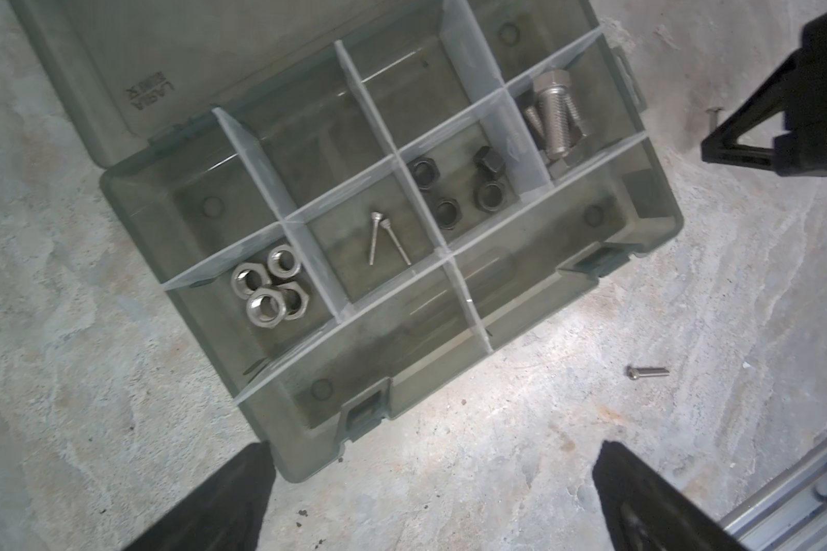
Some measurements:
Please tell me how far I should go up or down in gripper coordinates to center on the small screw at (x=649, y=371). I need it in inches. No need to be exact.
down 5 in

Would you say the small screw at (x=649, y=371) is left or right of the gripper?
right

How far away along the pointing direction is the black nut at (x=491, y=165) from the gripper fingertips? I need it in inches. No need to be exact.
7 in

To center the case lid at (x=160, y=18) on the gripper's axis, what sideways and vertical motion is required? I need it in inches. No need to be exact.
left 7 in, up 5 in

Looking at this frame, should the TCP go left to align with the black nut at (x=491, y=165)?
no

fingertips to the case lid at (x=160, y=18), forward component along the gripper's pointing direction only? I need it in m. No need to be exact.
0.21 m

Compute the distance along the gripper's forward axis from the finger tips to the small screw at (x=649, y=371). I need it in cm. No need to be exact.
15 cm

